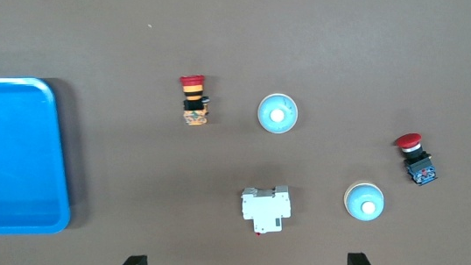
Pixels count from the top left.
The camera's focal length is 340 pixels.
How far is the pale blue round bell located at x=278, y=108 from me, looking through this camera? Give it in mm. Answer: 512 mm
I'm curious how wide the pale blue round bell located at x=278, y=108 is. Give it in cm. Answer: 6.1 cm
